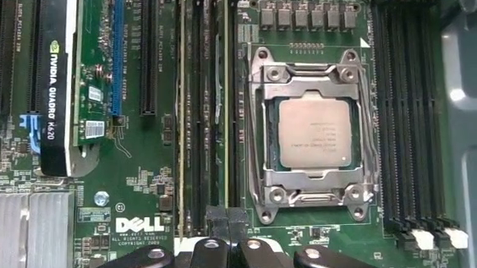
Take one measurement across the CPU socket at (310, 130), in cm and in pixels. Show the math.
Real span ≈ 8.4 cm
Endpoints: (309, 64), (313, 206)
Span in the image = √((313 - 309)² + (206 - 64)²) = 142 px
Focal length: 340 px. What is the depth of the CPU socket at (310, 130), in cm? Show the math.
Depth = focal length × real span / span in the image = 340 × 8.4 / 142 = 20.1 cm
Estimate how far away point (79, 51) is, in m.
0.125
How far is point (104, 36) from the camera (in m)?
0.160
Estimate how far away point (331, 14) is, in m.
0.204
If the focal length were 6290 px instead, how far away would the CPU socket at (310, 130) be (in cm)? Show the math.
Depth = focal length × real span / span in the image = 6290 × 8.4 / 142 = 372.1 cm
